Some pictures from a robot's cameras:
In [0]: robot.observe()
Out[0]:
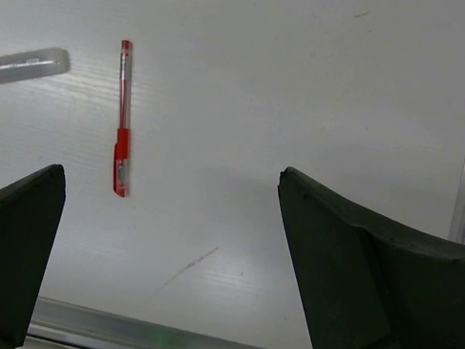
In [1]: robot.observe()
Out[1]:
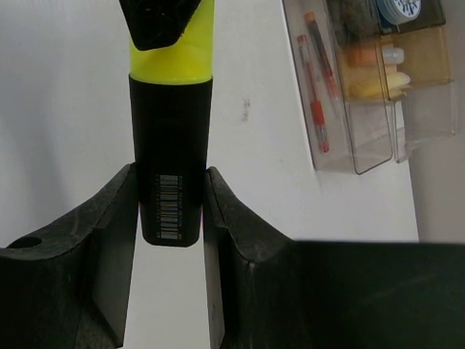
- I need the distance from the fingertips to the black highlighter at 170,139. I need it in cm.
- 2.6 centimetres
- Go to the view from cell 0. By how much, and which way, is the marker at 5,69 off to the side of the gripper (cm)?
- left by 17.1 centimetres
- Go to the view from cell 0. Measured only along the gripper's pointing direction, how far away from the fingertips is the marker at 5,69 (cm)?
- 19.5 centimetres
